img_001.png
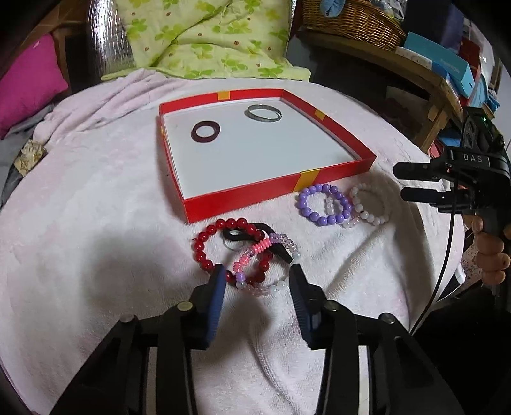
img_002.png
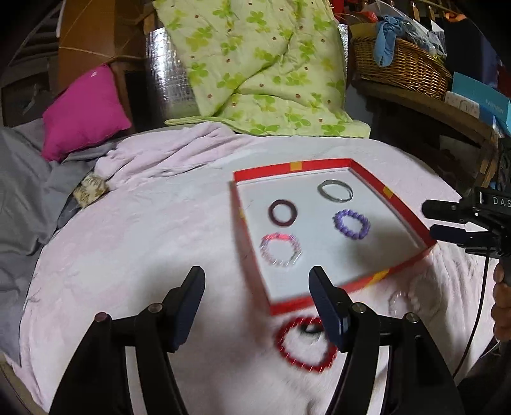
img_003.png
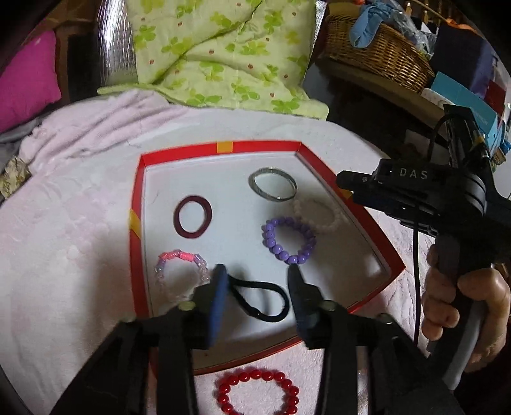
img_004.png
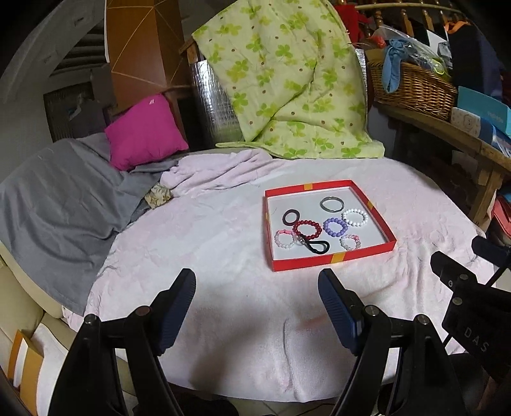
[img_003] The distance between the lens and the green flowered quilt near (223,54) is 520 mm.
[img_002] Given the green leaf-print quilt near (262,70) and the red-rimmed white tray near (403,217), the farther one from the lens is the green leaf-print quilt.
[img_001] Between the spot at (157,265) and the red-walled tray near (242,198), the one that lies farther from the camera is the red-walled tray near (242,198).
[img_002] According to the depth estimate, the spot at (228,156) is 516 mm from the camera.
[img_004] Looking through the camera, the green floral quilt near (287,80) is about 800 mm away.
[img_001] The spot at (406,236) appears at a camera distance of 192 mm.
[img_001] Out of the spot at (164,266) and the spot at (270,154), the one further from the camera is the spot at (270,154).
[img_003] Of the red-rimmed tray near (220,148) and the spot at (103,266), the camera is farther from the red-rimmed tray near (220,148).
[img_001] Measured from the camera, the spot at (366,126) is 393 mm away.
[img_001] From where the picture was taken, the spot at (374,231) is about 191 mm away.
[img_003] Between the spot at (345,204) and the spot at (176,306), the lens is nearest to the spot at (176,306).
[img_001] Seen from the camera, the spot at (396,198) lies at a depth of 228 mm.
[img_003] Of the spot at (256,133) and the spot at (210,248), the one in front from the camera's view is the spot at (210,248).
